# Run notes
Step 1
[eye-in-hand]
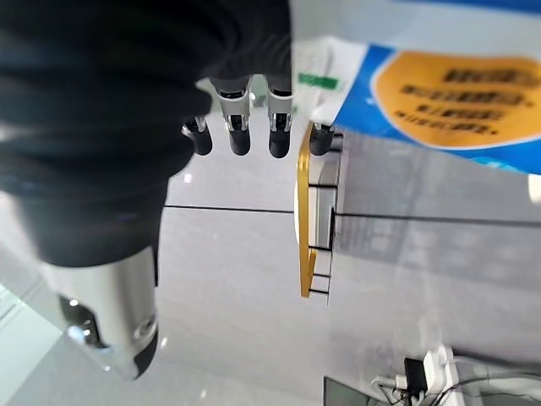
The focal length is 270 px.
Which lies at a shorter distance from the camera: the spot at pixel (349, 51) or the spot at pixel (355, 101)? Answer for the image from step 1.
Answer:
spot at pixel (349, 51)
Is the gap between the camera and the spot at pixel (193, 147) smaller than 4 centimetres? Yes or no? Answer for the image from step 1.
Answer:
No.
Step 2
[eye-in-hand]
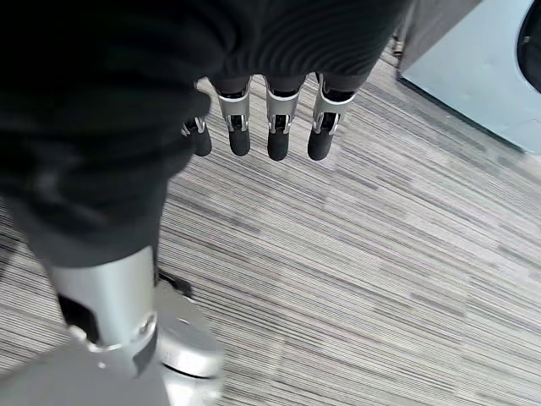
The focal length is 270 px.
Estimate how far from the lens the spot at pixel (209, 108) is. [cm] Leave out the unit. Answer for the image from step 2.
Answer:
8.3
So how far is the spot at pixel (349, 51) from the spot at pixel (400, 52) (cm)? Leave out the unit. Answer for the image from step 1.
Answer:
2.2
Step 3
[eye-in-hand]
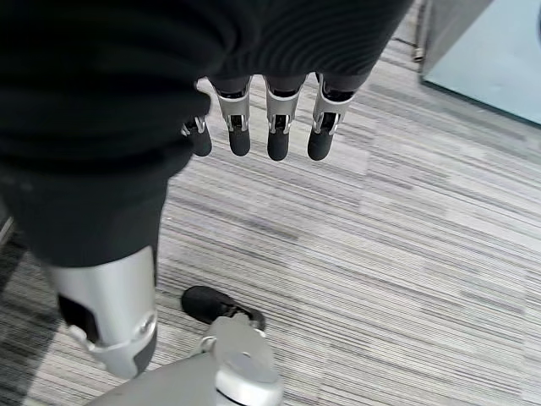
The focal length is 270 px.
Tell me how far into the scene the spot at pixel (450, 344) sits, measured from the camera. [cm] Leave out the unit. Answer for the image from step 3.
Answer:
57.5
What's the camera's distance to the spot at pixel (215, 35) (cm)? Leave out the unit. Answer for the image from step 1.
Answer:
6.7
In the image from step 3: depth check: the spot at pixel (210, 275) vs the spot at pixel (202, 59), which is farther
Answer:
spot at pixel (210, 275)
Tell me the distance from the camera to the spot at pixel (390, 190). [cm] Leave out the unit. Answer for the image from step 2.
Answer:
68.3
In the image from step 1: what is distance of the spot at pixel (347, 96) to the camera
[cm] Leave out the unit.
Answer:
12.2
